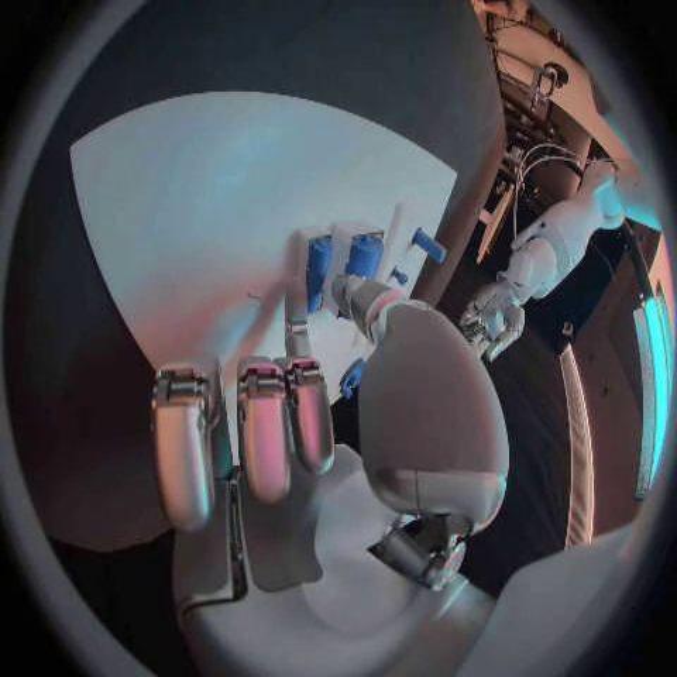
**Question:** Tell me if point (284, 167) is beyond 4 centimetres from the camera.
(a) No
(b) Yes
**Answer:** (b) Yes

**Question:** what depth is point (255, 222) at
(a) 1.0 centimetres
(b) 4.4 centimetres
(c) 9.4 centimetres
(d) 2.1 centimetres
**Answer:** (c) 9.4 centimetres

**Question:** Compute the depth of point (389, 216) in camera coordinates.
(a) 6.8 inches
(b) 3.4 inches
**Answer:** (a) 6.8 inches

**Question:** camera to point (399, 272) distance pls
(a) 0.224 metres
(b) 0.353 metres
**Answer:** (a) 0.224 metres

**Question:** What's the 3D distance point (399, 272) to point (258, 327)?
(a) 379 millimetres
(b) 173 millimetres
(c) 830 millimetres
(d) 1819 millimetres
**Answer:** (b) 173 millimetres

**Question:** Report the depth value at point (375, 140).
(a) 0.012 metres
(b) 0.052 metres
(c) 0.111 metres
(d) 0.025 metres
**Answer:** (c) 0.111 metres

